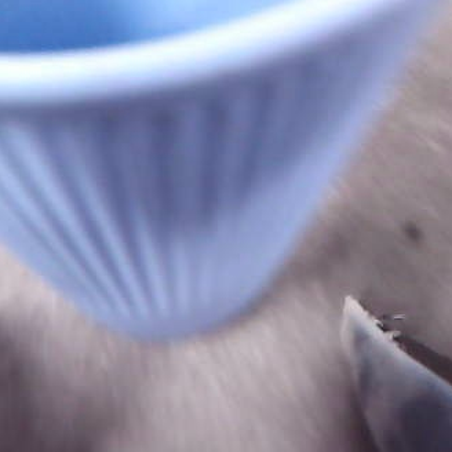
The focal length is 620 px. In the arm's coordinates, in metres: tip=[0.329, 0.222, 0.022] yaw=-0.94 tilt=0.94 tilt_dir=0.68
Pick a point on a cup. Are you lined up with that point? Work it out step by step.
Cup: pixel (130, 139)
Spot straight below the gripper: (139, 327)
Error right in the image ≈ 0.004 m
Error up in the image ≈ -0.019 m, after correcting for the viewing angle (in raw pixels, the point is above the landing spot)
Image right, in the arm's axes = (cos(yaw), sin(yaw)) = (cos(-0.94), sin(-0.94)) = (0.590, -0.808)
Image up, in the arm's axes = (-sin(yaw), cos(yaw)) = (0.808, 0.590)
Move = error right × image right + error up × image up = 0.004 × (0.590, -0.808) + (-0.019) × (0.808, 0.590) = (-0.013, -0.014) m
Goal = tip + move = (0.329, 0.222) + (-0.013, -0.014) = (0.316, 0.208) m
Distance to move = √((-0.013)² + (-0.014)²) = 0.019 m
Lined up (within 0.02 m)? 0.019 < 0.02, so yes
